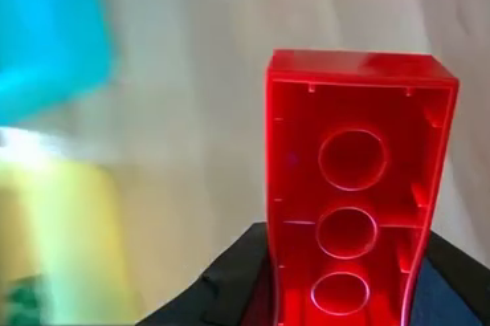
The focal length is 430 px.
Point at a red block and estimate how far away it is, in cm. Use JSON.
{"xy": [360, 105], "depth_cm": 7.2}
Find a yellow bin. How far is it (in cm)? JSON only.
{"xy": [12, 204], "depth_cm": 29.6}
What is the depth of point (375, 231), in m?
0.080
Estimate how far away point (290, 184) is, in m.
0.079
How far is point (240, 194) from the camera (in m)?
0.247
